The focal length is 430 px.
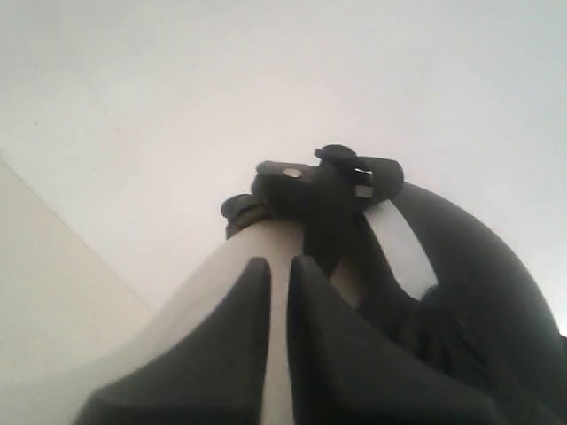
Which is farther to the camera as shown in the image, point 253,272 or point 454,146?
point 454,146

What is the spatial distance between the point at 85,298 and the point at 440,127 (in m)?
0.578

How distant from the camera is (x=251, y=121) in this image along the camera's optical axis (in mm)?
624

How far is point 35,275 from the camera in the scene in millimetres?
527

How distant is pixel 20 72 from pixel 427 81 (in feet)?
1.733

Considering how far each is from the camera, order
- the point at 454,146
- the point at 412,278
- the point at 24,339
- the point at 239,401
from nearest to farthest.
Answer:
the point at 239,401, the point at 412,278, the point at 24,339, the point at 454,146

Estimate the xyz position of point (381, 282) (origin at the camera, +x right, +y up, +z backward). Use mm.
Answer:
(38, -34, -167)

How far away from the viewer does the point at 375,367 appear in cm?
6.5

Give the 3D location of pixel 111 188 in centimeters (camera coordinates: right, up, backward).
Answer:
(-24.7, 0.7, -63.4)

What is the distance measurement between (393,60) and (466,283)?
0.506 metres

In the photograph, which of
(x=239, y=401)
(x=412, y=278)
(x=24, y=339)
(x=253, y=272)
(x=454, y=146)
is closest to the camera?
(x=239, y=401)

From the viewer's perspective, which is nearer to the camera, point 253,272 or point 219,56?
point 253,272

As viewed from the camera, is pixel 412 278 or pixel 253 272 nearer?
pixel 253 272

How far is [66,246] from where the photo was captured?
0.633 metres

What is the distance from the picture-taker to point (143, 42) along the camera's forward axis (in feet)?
1.683

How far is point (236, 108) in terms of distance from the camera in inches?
23.73

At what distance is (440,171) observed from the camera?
72.2cm

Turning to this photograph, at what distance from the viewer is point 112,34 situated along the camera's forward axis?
498 millimetres

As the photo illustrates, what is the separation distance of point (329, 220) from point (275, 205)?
2.7 cm

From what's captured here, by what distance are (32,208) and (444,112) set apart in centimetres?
59.2

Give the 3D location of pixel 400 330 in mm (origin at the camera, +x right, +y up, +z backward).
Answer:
(42, -49, -157)

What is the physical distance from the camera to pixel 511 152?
0.714 m

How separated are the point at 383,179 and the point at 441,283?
0.053 metres
